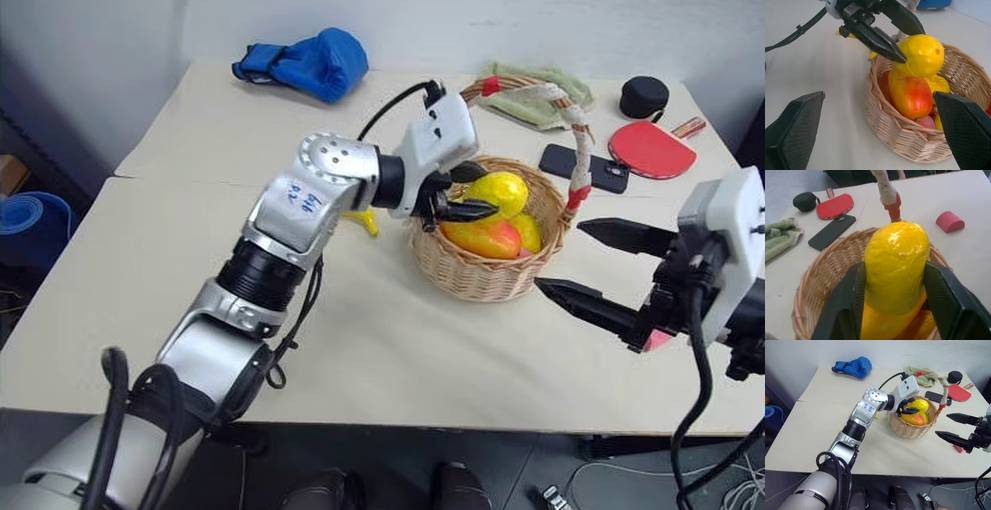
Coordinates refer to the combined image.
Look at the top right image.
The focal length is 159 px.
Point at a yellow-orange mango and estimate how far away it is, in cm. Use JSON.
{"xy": [911, 97], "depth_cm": 21.3}
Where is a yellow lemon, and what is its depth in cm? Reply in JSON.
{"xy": [923, 55], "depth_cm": 17.1}
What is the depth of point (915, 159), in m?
0.240
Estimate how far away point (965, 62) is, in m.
0.292
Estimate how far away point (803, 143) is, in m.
0.070
